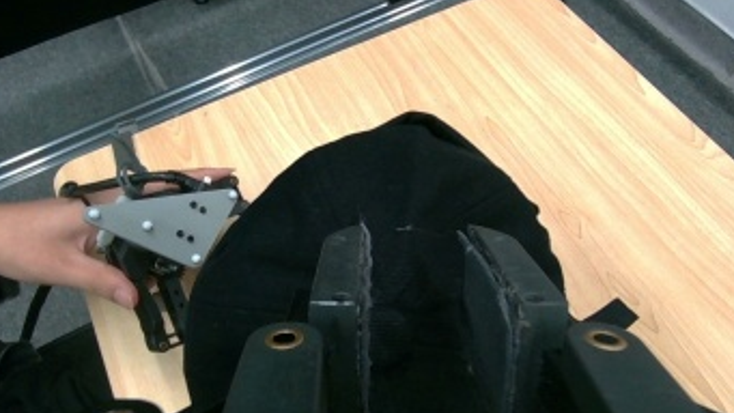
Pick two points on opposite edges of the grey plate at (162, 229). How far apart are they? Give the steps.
True size: about 3.7 cm
Opposite edges: (160, 197), (167, 257)
Apparent size = sqrt((167 - 160)^2 + (257 - 197)^2) = 60 px
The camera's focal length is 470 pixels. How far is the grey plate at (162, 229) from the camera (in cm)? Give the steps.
Distance = focal length * true size / apparent size = 470 * 3.7 / 60 = 29.0 cm
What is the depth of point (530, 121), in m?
0.483
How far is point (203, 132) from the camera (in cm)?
48.8
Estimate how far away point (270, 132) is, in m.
0.485
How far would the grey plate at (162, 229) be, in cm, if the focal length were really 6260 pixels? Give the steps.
Distance = focal length * true size / apparent size = 6260 * 3.7 / 60 = 386.0 cm
